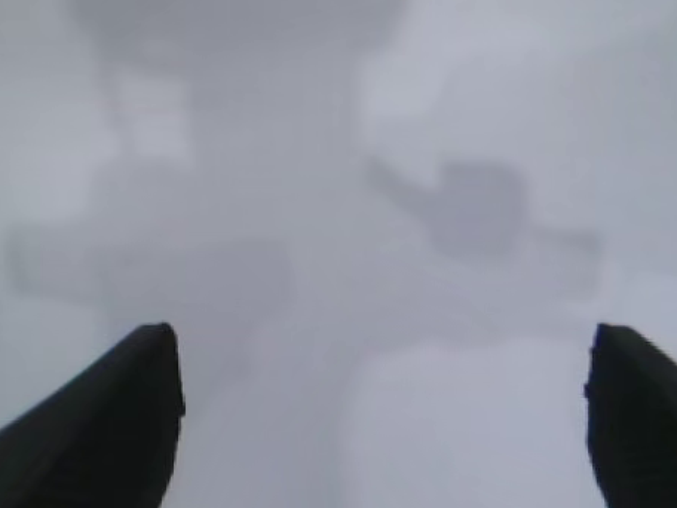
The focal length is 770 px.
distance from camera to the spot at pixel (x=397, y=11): 8.4 inches.
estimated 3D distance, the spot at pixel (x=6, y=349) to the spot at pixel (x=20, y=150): 2.5 inches.
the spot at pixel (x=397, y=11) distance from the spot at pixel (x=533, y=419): 5.3 inches.
